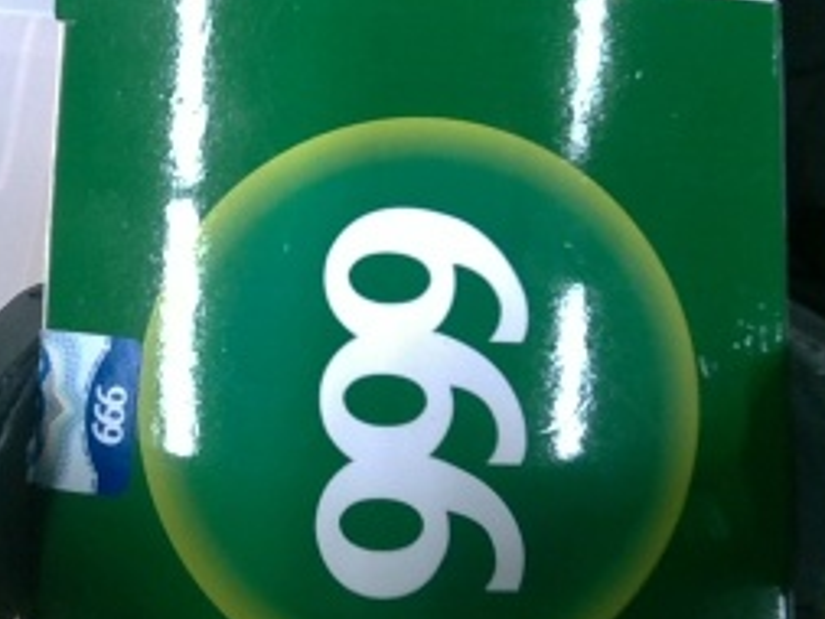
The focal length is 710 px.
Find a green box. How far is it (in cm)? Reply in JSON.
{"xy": [415, 431], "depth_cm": 7.1}
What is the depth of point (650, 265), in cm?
7.2
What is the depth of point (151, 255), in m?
0.07
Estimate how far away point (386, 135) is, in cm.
7.3
